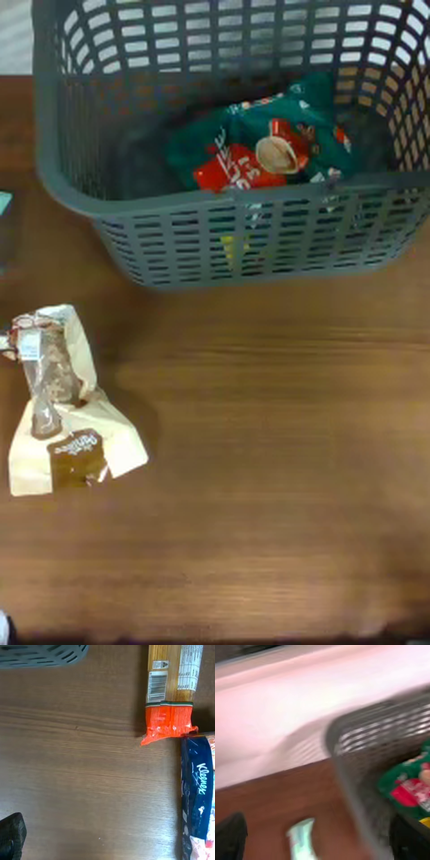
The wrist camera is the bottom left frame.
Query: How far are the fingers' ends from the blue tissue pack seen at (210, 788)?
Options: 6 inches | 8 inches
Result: 8 inches
